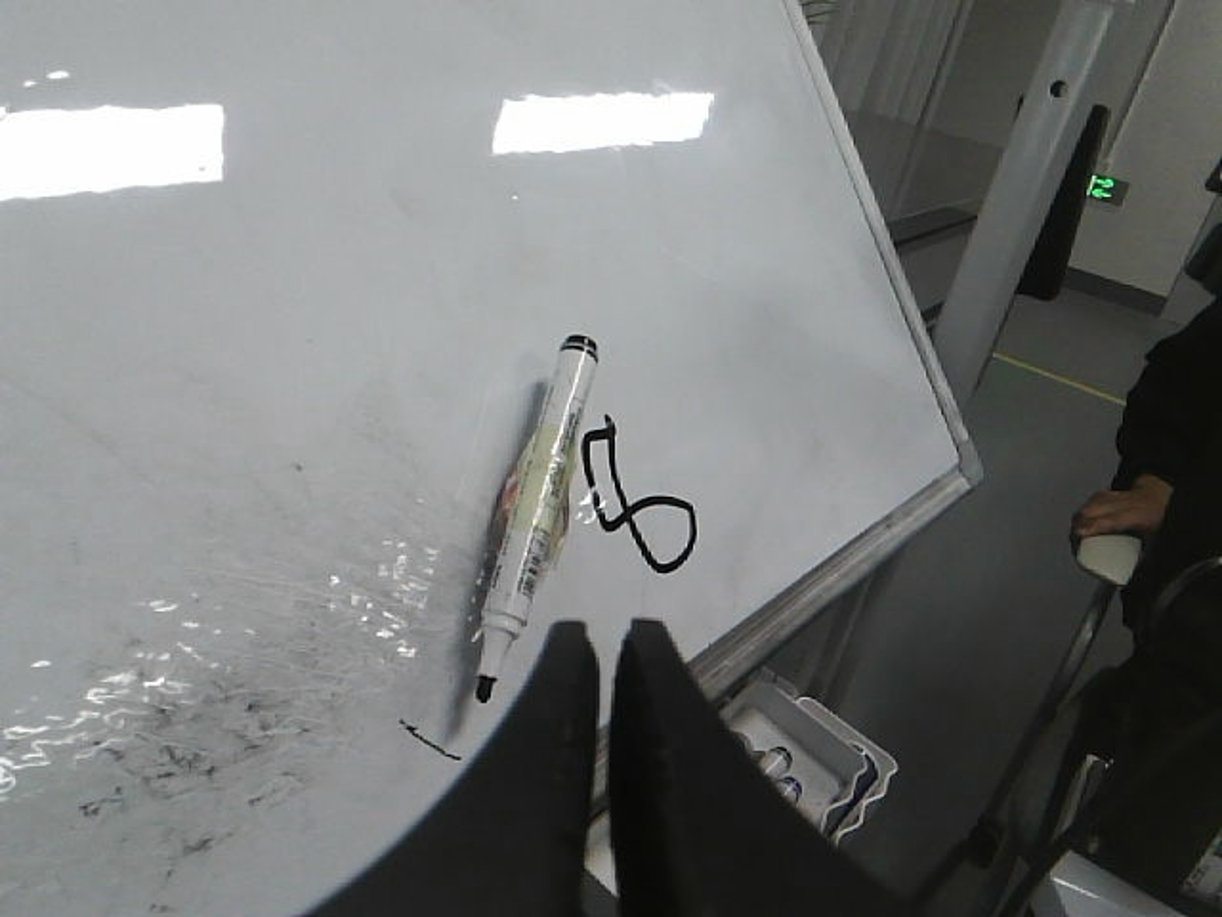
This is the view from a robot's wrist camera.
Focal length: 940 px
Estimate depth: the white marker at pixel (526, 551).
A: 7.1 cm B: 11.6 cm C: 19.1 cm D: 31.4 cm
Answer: D: 31.4 cm
